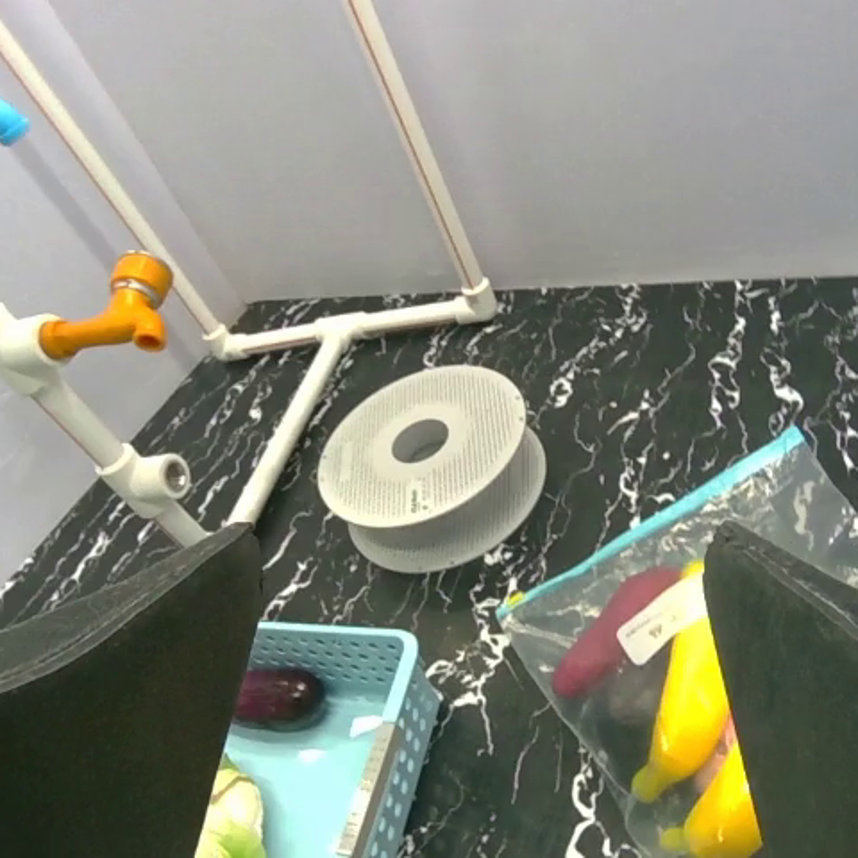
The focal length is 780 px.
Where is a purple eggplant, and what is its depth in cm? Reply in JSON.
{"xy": [281, 698], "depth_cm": 57.3}
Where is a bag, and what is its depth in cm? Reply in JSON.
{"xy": [608, 626], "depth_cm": 51.6}
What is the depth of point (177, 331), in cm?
107.8
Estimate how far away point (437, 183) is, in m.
0.799
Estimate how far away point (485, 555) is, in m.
0.666
